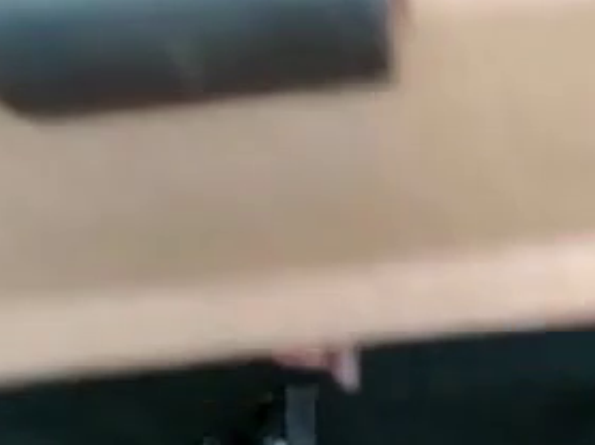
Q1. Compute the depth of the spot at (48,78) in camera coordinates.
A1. Approximately 86 millimeters.

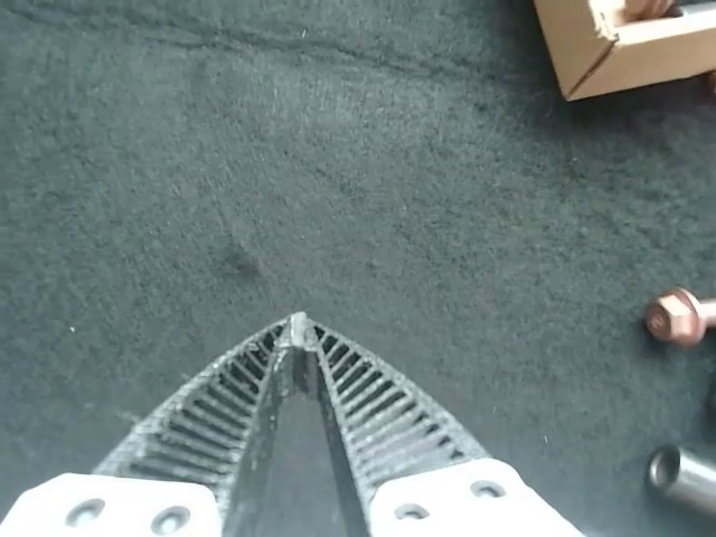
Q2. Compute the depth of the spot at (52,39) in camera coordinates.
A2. Approximately 208 millimeters.

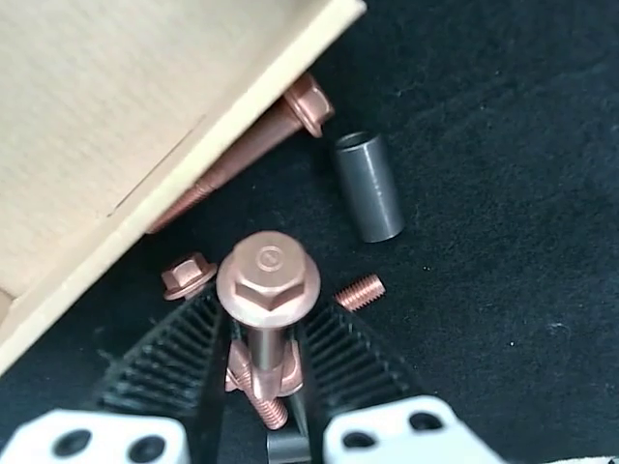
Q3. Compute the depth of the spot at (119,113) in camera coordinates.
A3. Approximately 119 millimeters.

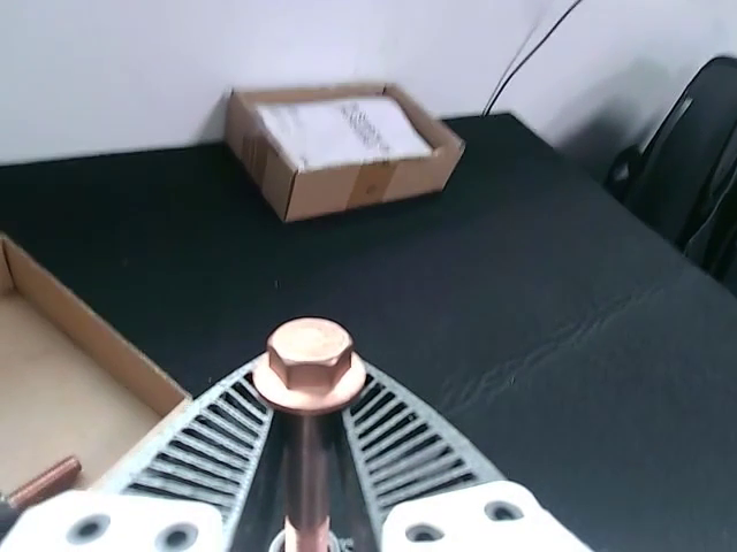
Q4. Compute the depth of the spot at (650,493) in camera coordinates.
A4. Approximately 406 millimeters.

